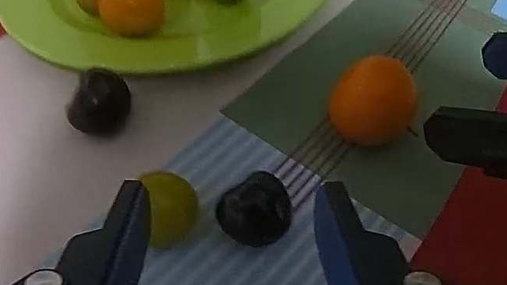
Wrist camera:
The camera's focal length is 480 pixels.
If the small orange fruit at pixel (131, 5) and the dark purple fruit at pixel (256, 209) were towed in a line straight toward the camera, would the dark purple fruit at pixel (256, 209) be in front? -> yes
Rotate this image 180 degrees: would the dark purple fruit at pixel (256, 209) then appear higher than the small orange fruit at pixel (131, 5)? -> yes
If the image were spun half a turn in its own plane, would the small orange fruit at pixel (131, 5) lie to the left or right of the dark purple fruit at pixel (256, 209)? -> right
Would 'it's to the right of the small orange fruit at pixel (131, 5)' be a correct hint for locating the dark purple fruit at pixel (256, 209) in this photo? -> yes
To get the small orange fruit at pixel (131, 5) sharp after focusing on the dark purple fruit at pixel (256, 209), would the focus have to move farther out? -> yes
